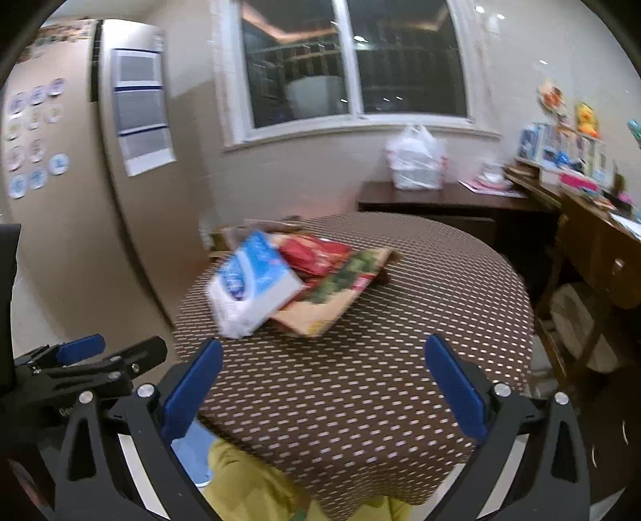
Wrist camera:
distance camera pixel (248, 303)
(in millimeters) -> 280
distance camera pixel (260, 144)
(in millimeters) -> 1265
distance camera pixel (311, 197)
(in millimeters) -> 1374
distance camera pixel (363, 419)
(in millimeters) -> 179
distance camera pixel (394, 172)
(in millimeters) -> 1021
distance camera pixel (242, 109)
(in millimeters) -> 1249
